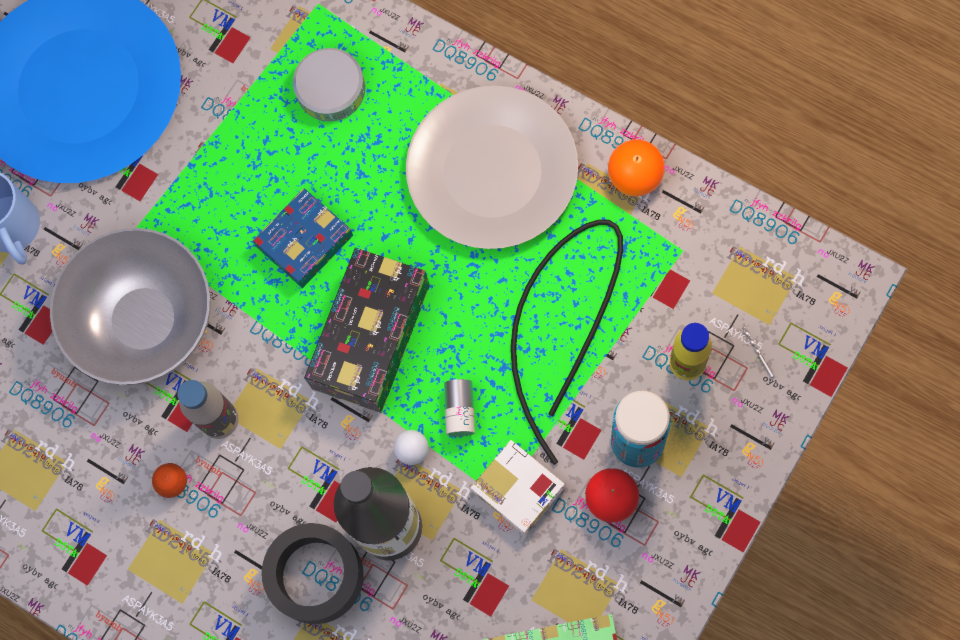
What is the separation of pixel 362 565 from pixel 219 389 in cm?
26.9

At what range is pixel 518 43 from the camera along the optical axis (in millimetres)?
2858

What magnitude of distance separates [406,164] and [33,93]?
1.569 feet

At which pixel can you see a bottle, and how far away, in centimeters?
[690, 351], 183.7 centimeters

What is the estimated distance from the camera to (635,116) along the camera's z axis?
9.230ft

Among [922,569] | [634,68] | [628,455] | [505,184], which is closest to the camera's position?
[628,455]

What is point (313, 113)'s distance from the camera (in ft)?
6.663

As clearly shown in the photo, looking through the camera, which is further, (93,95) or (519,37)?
(519,37)

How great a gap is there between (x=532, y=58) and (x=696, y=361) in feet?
3.659

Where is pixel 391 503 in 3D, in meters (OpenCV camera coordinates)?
(-0.090, 0.187, 1.713)

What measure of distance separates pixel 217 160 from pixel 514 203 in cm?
36.7

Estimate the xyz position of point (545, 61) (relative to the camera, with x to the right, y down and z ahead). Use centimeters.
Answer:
(11.1, -43.7, 284.7)

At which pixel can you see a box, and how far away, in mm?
(517,487), 1900 mm

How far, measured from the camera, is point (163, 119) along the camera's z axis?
2.049 m

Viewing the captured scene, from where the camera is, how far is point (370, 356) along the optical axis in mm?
1909

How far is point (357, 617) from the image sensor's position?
1899 millimetres

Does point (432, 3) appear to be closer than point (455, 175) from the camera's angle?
No

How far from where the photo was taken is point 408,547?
187.9 cm

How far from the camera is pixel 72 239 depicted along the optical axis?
6.666 feet
